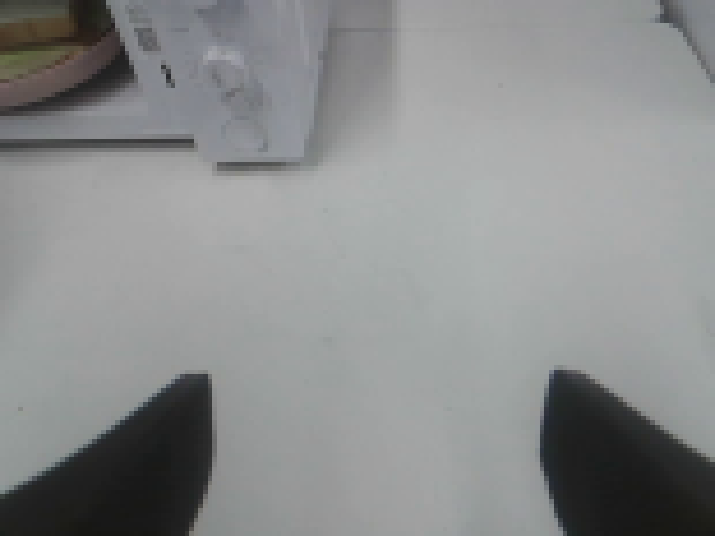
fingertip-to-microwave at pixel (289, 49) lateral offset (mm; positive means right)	-60
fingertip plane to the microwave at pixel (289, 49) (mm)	383
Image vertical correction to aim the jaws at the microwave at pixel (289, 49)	up
